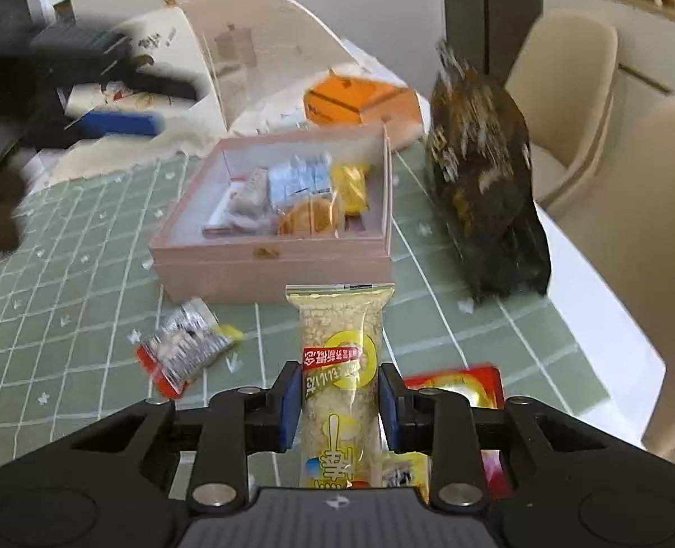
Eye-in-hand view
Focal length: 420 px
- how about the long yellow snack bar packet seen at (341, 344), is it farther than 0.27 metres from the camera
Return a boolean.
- false
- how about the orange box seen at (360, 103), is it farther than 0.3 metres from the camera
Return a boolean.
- true
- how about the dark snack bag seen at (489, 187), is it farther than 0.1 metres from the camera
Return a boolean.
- true
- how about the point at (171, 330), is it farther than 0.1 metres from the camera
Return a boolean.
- true
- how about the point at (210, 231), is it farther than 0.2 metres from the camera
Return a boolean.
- true
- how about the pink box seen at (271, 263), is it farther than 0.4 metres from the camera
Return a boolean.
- false
